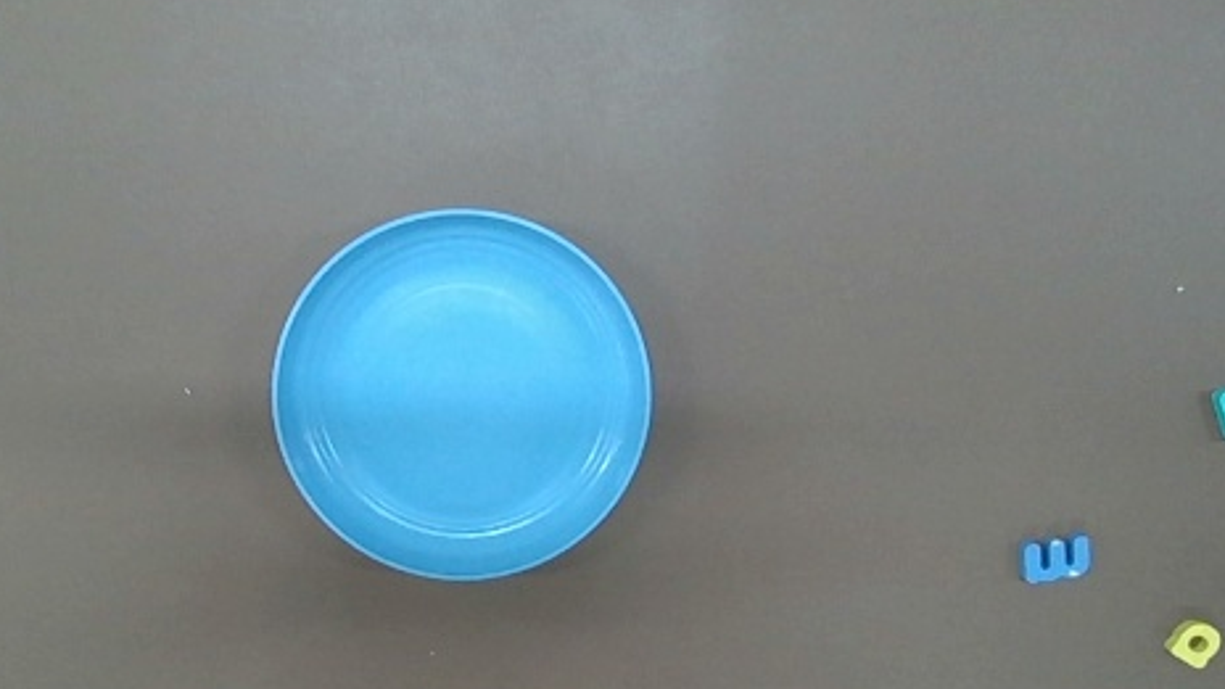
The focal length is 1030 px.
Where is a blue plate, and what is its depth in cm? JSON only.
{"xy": [460, 384], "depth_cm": 55.2}
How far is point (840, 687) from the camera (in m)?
0.596
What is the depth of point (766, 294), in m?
0.548
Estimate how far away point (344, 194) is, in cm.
53.7
